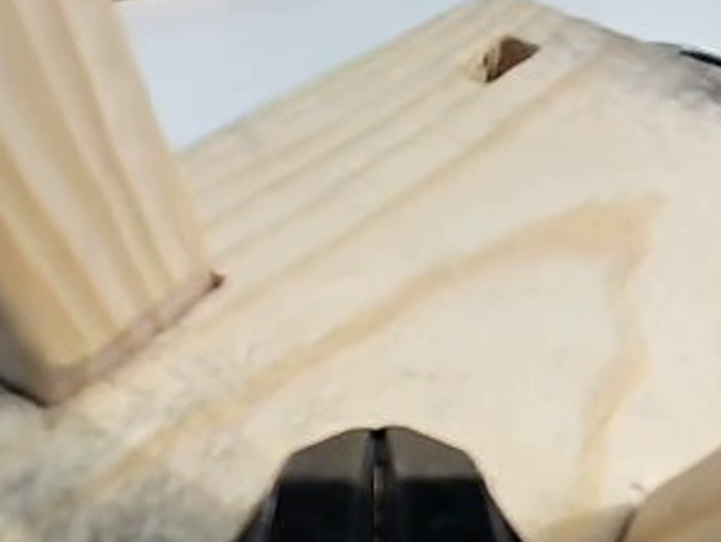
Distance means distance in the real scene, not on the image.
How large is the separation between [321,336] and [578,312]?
4.8 cm

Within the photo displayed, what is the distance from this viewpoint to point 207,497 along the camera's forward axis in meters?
0.09

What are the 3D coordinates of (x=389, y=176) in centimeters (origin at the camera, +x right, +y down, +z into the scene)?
(0.6, -1.9, 16.3)

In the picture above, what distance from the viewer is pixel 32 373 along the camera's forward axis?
0.327 ft

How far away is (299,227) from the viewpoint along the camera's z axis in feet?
0.48

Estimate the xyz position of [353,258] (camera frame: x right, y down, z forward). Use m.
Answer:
(-0.001, -0.002, 0.138)

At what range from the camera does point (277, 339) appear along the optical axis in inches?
4.69

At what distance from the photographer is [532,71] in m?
0.21

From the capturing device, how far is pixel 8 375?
10.3 centimetres

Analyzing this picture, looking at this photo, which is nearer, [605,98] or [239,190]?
[239,190]

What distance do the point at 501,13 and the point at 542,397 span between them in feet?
0.52

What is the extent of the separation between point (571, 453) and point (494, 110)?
0.10m

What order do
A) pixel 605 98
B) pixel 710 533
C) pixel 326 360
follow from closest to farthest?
pixel 710 533
pixel 326 360
pixel 605 98

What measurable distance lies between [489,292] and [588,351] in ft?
0.07

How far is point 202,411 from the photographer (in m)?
0.10

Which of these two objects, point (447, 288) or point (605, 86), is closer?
point (447, 288)

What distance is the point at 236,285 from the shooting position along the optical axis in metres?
0.13

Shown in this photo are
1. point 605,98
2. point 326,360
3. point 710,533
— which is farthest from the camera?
point 605,98

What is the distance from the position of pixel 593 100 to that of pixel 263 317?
0.12 metres

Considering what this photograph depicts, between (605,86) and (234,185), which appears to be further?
(605,86)

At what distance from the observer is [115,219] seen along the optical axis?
10.6cm

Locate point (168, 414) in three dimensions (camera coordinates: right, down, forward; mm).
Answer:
(-28, 20, 103)

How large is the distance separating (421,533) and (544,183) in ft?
0.37
